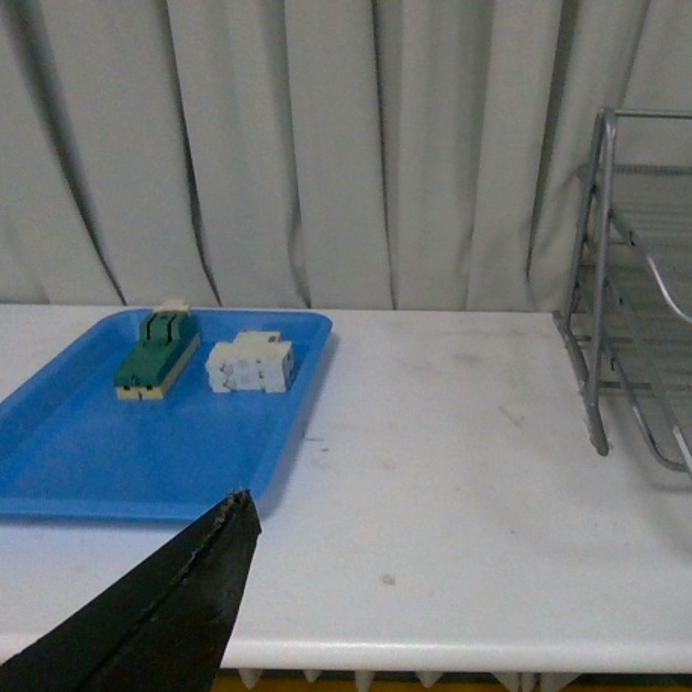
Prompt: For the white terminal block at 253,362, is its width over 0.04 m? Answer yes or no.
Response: Yes.

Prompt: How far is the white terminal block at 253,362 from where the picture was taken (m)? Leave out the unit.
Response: 0.590

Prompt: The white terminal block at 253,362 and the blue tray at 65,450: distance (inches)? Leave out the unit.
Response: 7.0

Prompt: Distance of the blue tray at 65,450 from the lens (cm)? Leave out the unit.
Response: 52.6

